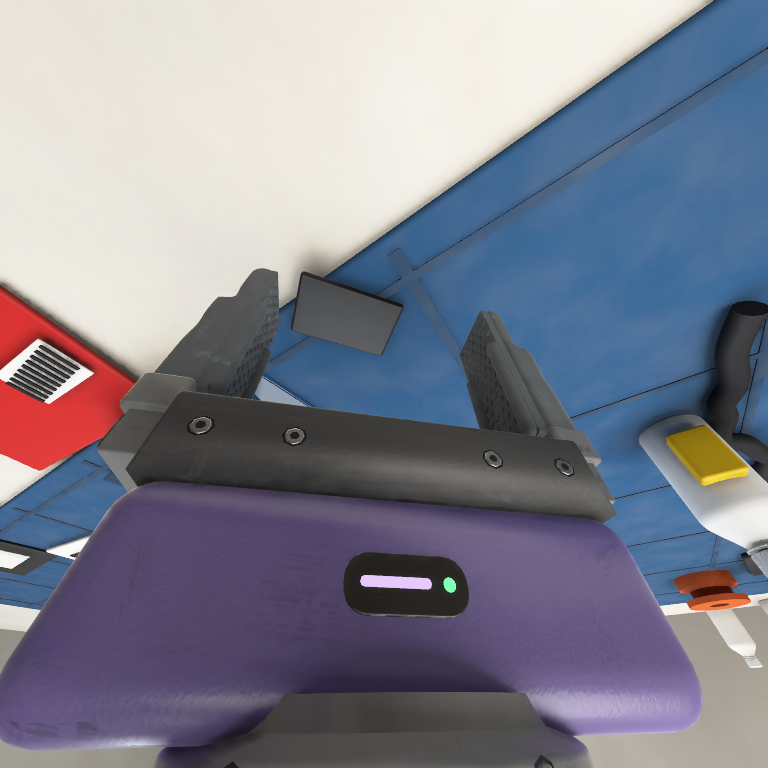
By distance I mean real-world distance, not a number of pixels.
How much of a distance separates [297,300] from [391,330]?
67 mm

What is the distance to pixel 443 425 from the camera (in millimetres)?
72

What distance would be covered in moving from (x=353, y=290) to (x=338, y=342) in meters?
0.042

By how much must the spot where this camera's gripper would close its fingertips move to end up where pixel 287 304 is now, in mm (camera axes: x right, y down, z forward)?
(-64, -22, 61)

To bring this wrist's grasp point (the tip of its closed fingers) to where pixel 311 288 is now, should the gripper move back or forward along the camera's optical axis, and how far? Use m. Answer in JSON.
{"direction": "forward", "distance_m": 0.045}

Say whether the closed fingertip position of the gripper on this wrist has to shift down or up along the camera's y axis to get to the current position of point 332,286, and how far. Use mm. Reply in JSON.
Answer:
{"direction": "up", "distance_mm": 29}

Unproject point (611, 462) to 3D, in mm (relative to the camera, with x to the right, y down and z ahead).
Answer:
(259, 89, 346)

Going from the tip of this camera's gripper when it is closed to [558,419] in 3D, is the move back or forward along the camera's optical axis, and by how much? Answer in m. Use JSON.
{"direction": "back", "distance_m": 0.053}

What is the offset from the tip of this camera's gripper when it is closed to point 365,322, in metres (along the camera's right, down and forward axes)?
(-0.010, -0.010, 0.062)

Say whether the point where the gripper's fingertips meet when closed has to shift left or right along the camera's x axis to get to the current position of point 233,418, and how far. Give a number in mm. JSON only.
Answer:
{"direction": "left", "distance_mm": 28}

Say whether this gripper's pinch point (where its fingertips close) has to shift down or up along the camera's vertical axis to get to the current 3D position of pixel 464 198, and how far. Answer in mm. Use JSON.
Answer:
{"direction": "up", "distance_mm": 69}

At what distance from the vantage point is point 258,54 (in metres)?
0.134

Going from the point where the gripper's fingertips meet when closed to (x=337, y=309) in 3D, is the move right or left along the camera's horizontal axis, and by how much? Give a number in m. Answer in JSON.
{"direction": "left", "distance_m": 0.029}

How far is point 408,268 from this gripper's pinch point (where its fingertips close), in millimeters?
60

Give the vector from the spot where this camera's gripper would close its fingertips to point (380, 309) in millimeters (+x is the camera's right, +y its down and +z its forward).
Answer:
(0, -17, 55)

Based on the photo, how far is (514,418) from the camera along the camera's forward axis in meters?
0.105

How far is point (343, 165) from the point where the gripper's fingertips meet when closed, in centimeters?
8.6

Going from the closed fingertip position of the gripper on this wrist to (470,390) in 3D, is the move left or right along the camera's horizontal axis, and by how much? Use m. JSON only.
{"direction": "right", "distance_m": 0.042}

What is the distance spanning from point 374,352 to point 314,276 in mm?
69

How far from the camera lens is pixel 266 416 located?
6.3cm
